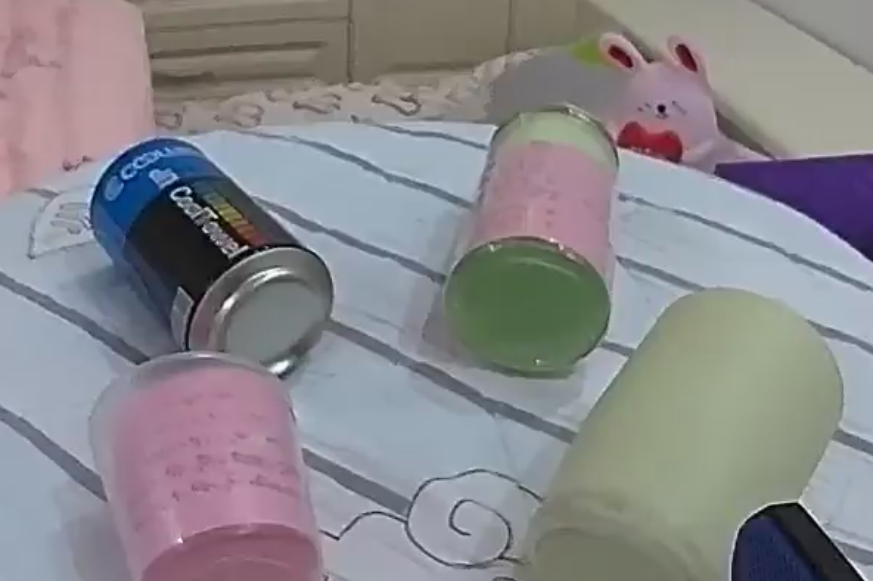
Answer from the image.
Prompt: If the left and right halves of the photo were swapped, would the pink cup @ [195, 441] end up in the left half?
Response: no

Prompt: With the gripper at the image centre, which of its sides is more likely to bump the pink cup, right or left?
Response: left

